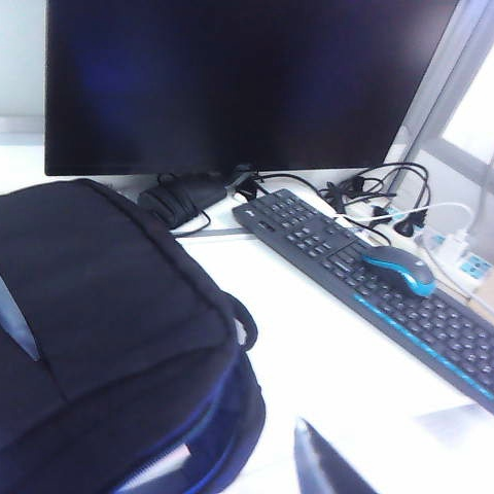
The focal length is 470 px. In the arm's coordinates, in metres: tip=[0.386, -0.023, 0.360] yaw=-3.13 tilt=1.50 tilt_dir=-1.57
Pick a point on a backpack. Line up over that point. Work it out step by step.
Backpack: pixel (49, 330)
Going straight down, the gripper lands: below the picture
Error right in the picture ~ -0.059 m
Error up in the picture ~ 0.181 m
Picture right, in the arm's axes = (cos(yaw), sin(yaw)) = (cos(-3.13), sin(-3.13)) = (-1.000, -0.012)
Picture up, in the arm's axes = (-sin(yaw), cos(yaw)) = (0.012, -1.000)
Move = error right * picture right + error up * picture up = -0.059 * (-1.000, -0.012) + 0.181 * (0.012, -1.000) = (0.061, -0.180) m
New position = tip + move = (0.386, -0.023) + (0.061, -0.180) = (0.447, -0.203) m
Distance to move = sqrt(0.061**2 + (-0.180)**2) = 0.190 m
Already lined up (within 0.02 m)? 0.190 >= 0.02, so no
